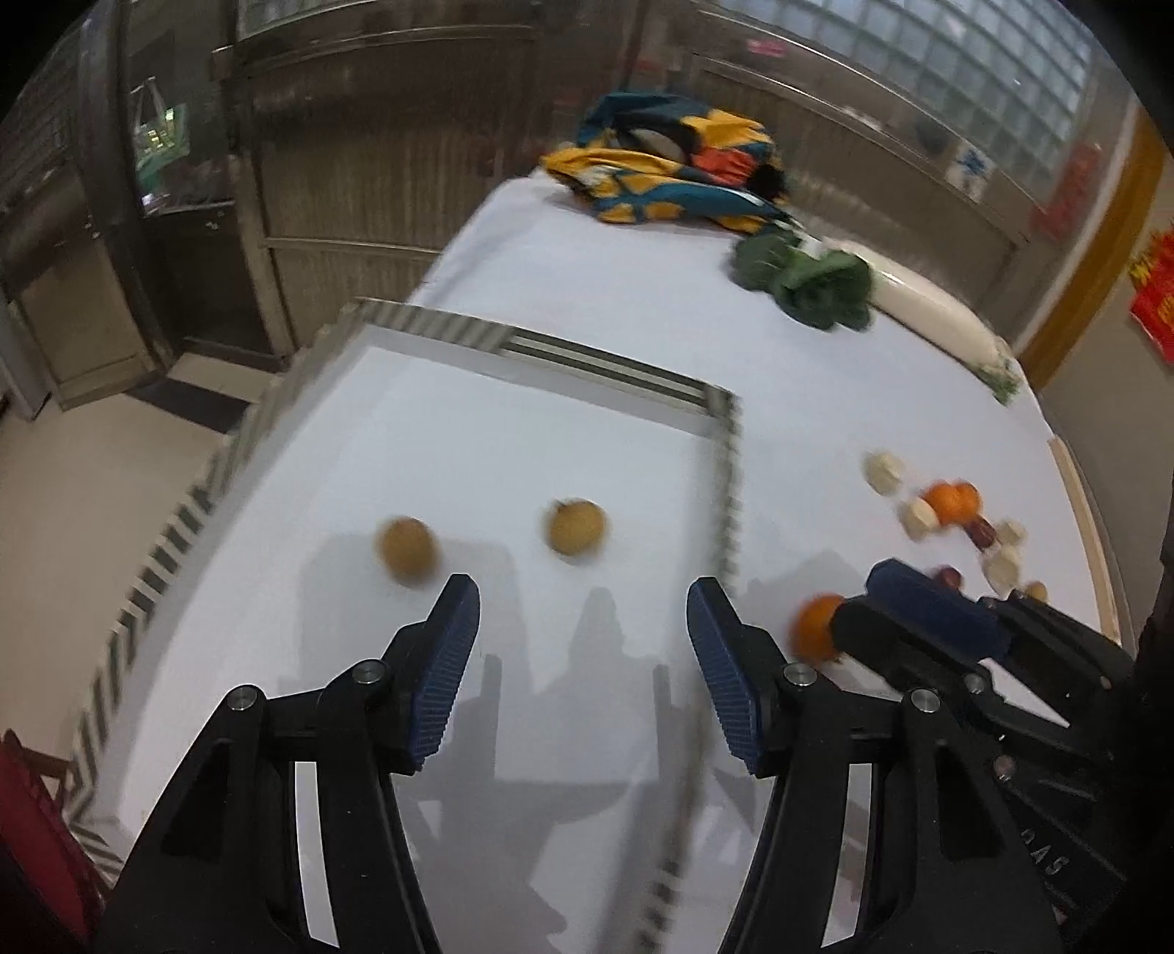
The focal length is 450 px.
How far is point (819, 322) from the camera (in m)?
0.36
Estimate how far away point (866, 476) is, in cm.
26.0
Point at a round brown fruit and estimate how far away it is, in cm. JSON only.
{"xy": [577, 528], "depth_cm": 18.3}
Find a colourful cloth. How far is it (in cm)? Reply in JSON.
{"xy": [650, 157], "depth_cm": 39.2}
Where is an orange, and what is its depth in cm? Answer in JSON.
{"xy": [947, 501], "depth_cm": 23.0}
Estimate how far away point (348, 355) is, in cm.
23.4
